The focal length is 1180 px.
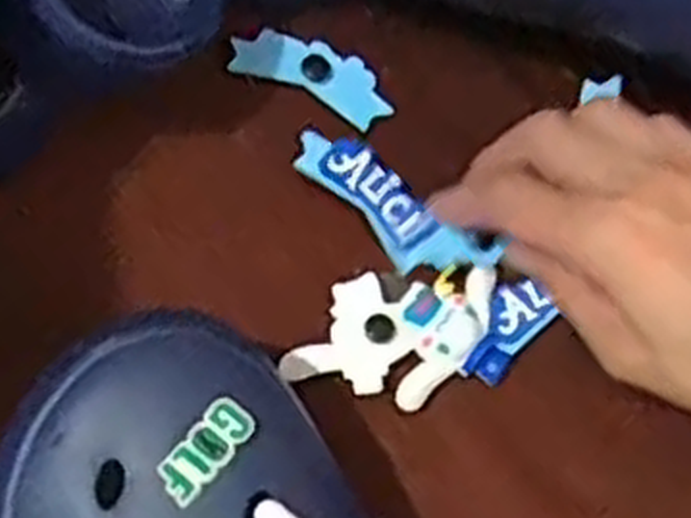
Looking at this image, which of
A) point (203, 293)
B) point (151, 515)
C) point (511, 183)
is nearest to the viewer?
point (151, 515)

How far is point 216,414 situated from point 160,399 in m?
0.02

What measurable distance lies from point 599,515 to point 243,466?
14.2cm

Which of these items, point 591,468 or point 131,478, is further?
point 591,468

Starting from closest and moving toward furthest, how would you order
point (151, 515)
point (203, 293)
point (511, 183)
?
1. point (151, 515)
2. point (511, 183)
3. point (203, 293)

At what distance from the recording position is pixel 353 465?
0.40 meters

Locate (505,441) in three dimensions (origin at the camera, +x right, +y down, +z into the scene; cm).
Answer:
(5.5, 6.3, 40.5)

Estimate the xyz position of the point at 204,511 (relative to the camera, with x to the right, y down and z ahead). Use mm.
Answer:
(-38, 69, 320)

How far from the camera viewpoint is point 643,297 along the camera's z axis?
350 mm

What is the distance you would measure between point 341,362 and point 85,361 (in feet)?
0.33

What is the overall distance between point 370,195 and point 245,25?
87 millimetres

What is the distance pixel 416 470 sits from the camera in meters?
0.40

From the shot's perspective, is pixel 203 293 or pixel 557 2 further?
pixel 203 293

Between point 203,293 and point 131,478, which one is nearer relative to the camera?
point 131,478

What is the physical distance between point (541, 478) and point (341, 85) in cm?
16.2

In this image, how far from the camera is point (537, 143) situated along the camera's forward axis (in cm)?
39.0

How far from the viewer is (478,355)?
41.0 cm

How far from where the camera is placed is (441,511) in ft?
1.30

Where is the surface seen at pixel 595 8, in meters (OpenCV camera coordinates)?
(0.082, -0.082, 0.386)

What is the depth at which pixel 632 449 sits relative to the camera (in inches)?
15.97

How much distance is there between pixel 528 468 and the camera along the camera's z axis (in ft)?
1.32

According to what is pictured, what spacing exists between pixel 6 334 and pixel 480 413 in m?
0.17

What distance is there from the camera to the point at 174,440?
12.99 inches
